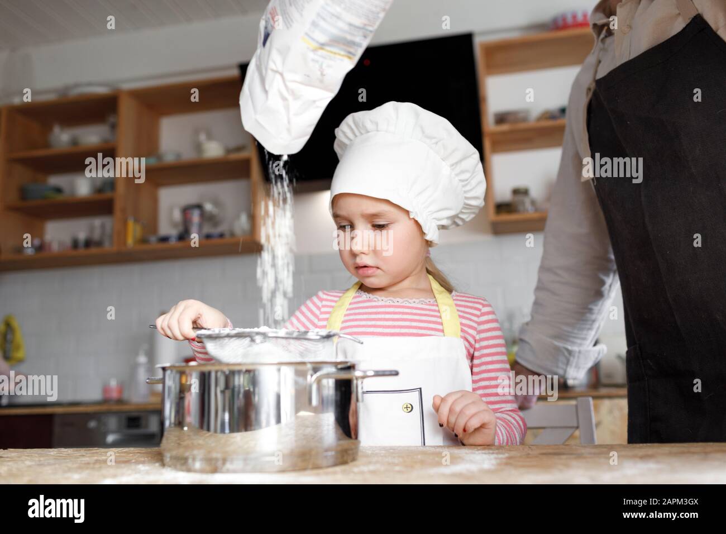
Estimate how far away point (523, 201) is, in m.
2.74
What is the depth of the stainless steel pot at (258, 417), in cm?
53.4
